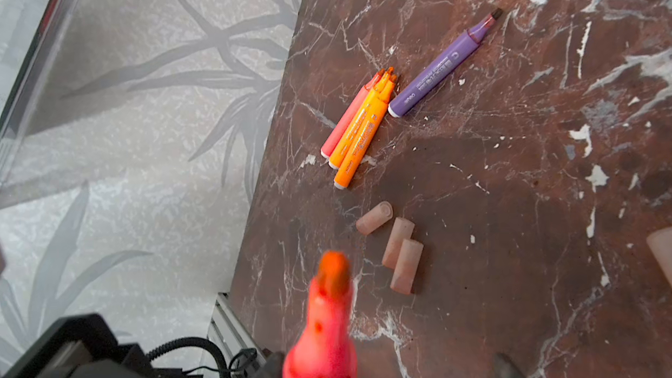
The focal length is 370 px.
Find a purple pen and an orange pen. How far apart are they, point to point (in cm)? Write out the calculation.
Purple pen: pixel (463, 46), depth ≈ 27.7 cm
Orange pen: pixel (376, 102), depth ≈ 35.8 cm
Offset in the image plane ≈ 7.3 cm
Depth offset = 35.8 − 27.7 = 8.1 cm
Distance = √(offset in the image plane² + depth offset²) = √(7.3² + 8.1²) = 10.9 cm
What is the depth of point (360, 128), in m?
0.369
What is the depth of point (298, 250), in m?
0.451
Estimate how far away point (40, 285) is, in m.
0.552
